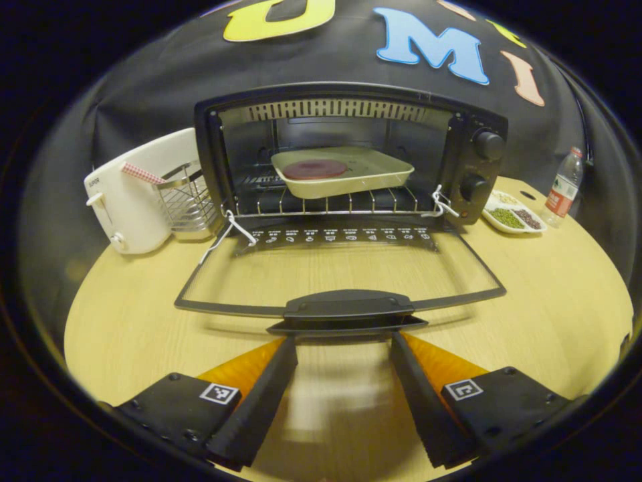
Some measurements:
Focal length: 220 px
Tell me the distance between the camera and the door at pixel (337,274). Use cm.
21.5

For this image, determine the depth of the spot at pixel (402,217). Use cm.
24.4

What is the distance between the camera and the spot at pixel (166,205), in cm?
23.9

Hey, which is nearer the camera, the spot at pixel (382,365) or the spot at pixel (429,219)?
spot at pixel (382,365)

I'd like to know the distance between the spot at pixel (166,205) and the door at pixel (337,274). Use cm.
25.5

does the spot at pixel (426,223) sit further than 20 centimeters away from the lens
yes

